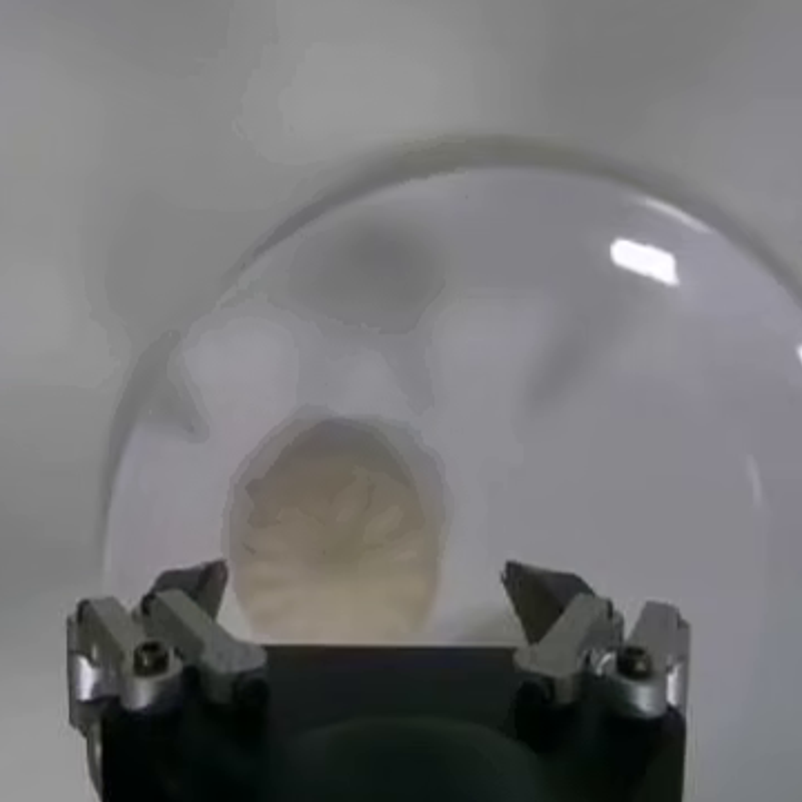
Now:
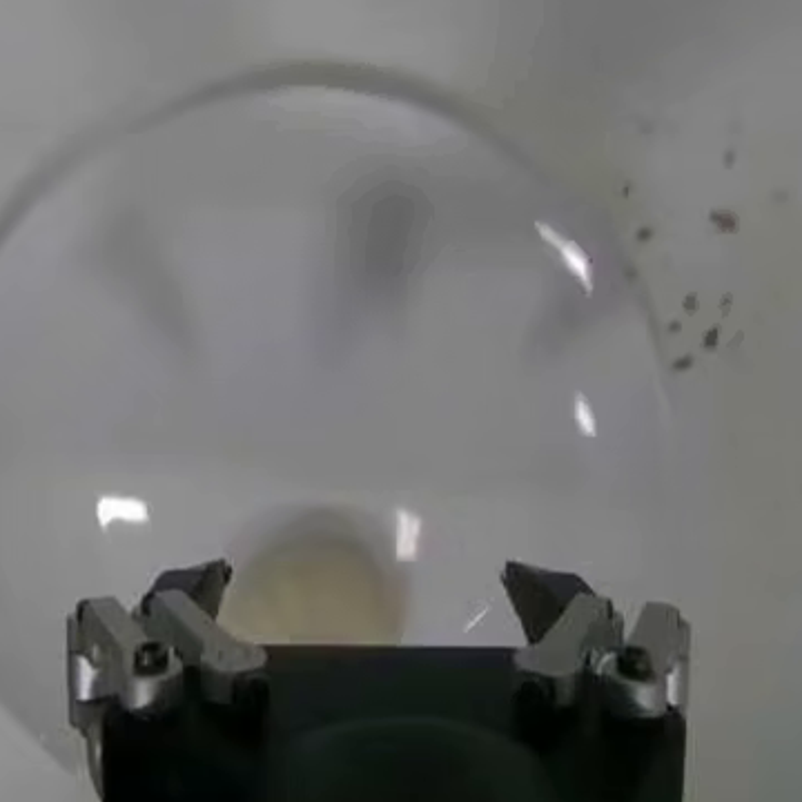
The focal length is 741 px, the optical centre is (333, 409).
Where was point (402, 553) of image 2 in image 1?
hidden
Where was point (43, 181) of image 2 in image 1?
[200, 278]
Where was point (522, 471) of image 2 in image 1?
[720, 557]
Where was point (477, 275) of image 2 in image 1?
[661, 349]
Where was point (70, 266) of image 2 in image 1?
[237, 367]
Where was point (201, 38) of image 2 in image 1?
[355, 121]
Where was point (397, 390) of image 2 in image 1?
[580, 477]
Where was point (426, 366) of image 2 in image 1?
[610, 449]
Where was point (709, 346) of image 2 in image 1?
out of view
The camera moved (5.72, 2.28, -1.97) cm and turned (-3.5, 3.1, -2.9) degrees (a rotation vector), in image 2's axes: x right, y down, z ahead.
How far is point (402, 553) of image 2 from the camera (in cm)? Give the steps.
Match in image 1: hidden, so can't triangulate
Depth by eye ≈ 34.3 cm
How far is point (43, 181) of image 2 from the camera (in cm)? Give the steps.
Match in image 1: (200, 278)
Lens distortion: small
Corrected for the turn = (200, 278) rotated by (3.5, -3.1, 2.9) degrees = (164, 221)
Shift in x = 164 - 43 = 121 px
Pixels from centre = 164 - 333 = -169 px
Depth = (focal length · move right - pixels from centre · move ahead) / shift = (741 · 5.72 - (-169) · (-1.97)) / 121 = (4238.52 - 332.93) / 121 = 3905.59 / 121 = 32.3 cm
